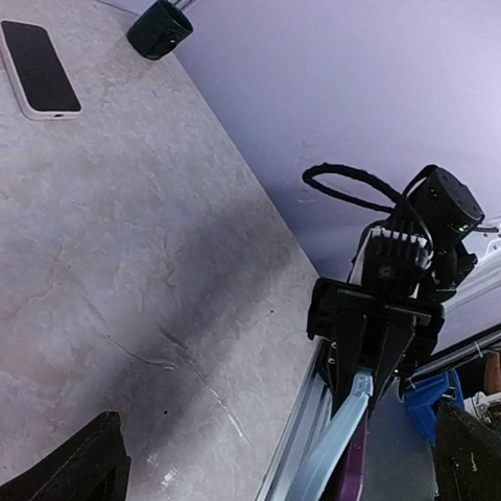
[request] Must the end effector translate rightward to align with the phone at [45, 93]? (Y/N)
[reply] N
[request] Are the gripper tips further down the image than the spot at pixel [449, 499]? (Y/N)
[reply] N.
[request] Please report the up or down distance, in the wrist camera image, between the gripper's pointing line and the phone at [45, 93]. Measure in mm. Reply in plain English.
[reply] Roughly 99 mm up.
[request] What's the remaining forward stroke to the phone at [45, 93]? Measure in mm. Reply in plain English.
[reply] Around 276 mm forward.
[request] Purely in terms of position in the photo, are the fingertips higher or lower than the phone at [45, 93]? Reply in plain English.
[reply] In the photo, the fingertips appear lower than the phone at [45, 93].
